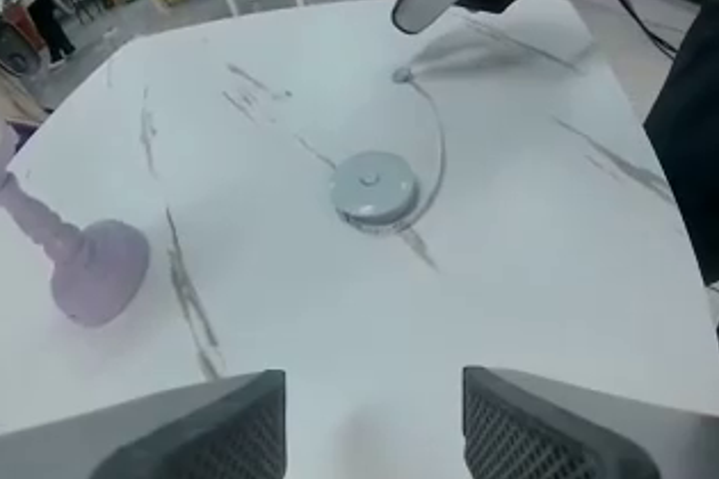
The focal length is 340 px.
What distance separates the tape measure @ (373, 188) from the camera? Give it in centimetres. 21.2 centimetres
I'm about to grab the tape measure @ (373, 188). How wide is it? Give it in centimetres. 5.6 centimetres
